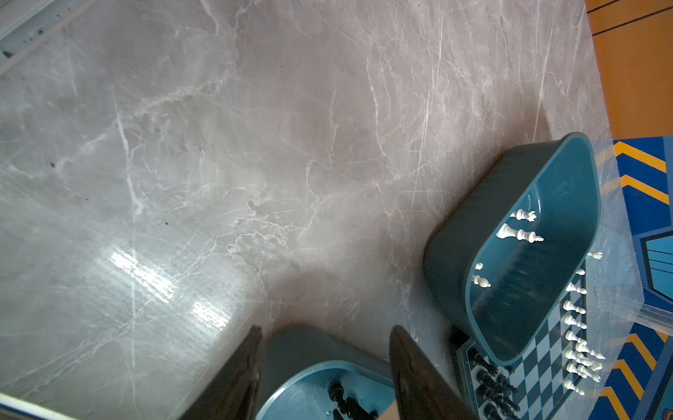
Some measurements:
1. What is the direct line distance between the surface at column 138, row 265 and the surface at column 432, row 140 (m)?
~0.287 m.
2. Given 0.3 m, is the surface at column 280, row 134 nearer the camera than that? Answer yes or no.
Yes.
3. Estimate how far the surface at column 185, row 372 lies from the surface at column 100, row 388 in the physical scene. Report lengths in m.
~0.052 m.
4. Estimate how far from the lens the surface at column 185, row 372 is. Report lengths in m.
~0.189 m.
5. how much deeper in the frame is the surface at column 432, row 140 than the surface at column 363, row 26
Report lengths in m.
~0.050 m.
